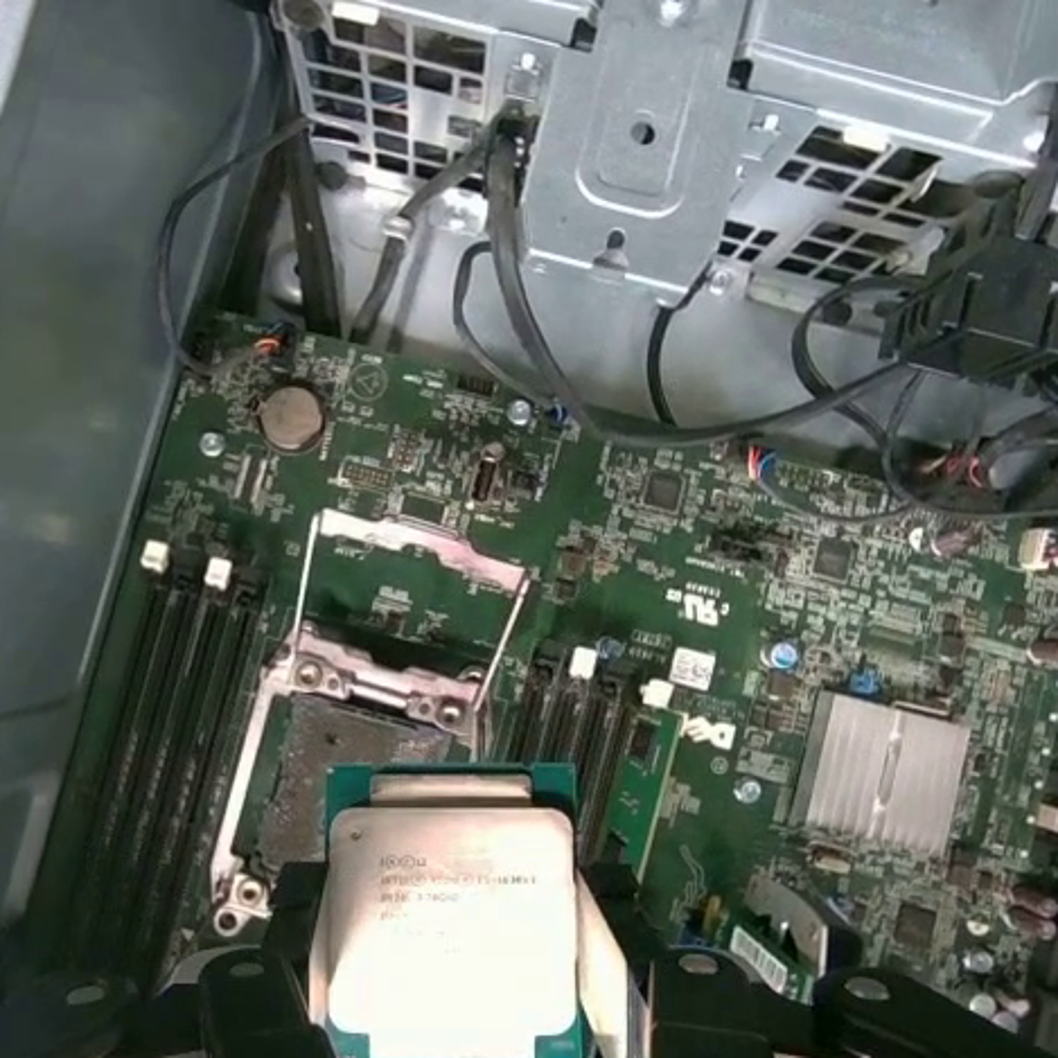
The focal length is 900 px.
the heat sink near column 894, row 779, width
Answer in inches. 1.9 inches
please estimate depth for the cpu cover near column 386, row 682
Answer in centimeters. 27.9 centimeters
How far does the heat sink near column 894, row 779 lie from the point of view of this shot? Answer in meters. 0.273 meters
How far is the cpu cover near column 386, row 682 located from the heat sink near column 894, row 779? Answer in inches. 6.3 inches
